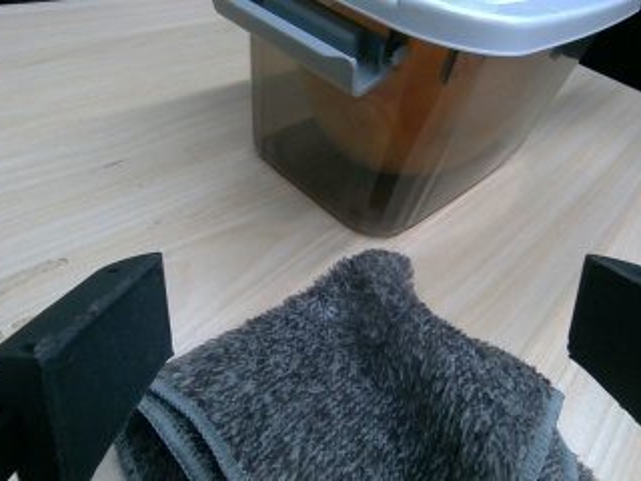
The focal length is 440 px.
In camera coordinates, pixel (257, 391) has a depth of 15 centimetres.
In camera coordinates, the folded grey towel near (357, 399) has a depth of 16 centimetres.
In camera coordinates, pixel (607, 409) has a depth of 20 centimetres.
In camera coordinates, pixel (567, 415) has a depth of 20 centimetres.
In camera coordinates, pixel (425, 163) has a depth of 22 centimetres.
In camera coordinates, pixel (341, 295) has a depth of 21 centimetres.
